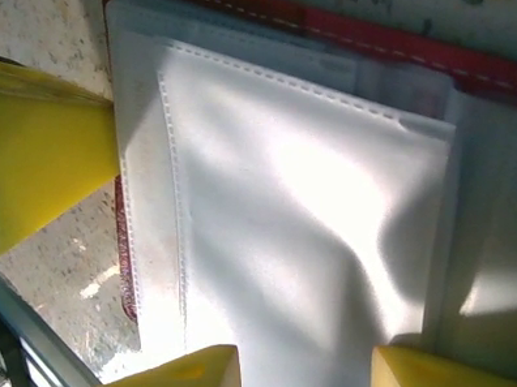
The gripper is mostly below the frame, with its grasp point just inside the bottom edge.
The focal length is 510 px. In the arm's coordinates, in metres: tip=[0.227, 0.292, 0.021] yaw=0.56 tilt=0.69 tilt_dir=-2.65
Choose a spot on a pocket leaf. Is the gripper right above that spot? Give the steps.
Pocket leaf: pixel (299, 228)
Going straight down, the gripper lands at: (336, 345)
Offset right in the image ≈ -0.008 m
Offset up in the image ≈ 0.023 m
Image right, in the arm's axes = (cos(yaw), sin(yaw)) = (cos(0.56), sin(0.56)) = (0.847, 0.531)
Image up, in the arm's axes = (-sin(yaw), cos(yaw)) = (-0.531, 0.847)
Move = offset right * image right + offset up * image up = -0.008 * (0.847, 0.531) + 0.023 * (-0.531, 0.847) = (-0.019, 0.015) m
Target = tip + move = (0.227, 0.292) + (-0.019, 0.015) = (0.208, 0.307) m
Distance to move = sqrt((-0.019)^2 + 0.015^2) = 0.024 m
Lined up (within 0.02 m)? 0.024 >= 0.02, so no
